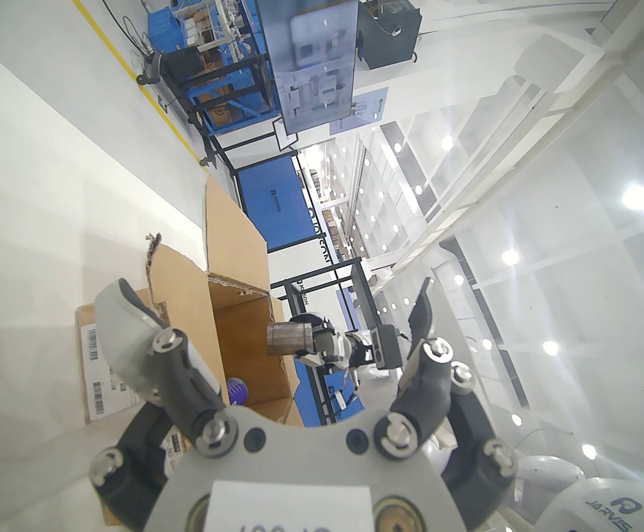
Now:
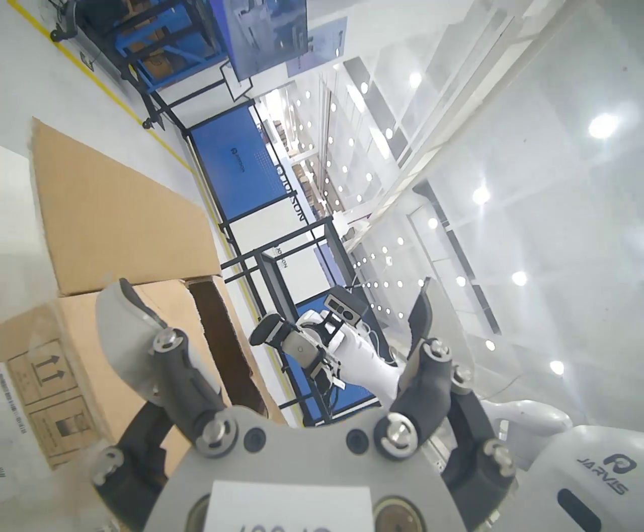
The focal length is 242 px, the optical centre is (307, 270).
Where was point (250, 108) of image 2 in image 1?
[293, 157]
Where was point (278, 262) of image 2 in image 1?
[302, 296]
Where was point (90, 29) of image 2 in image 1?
[169, 79]
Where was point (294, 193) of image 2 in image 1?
[323, 235]
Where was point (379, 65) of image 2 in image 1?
[413, 129]
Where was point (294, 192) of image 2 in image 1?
[323, 234]
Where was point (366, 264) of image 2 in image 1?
[386, 314]
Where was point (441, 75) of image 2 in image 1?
[473, 141]
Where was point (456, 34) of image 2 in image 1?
[488, 106]
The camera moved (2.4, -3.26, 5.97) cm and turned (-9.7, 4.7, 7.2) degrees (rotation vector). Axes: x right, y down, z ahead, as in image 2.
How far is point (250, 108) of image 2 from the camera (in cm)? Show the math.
Match in image 1: (293, 157)
Lens distortion: small
Corrected for the turn = (293, 157) rotated by (9.7, -4.7, -7.2) degrees = (252, 105)
Parallax in y = 105 − 108 = -3 px, too small to triangulate
Depth by eye ≈ 324.0 cm
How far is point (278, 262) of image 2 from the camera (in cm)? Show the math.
Match in image 1: (302, 296)
Lens distortion: small
Corrected for the turn = (302, 296) rotated by (9.7, -4.7, -7.2) degrees = (283, 257)
Parallax in x = 283 − 278 = 5 px, too small to triangulate
Depth by eye ≈ 320.8 cm
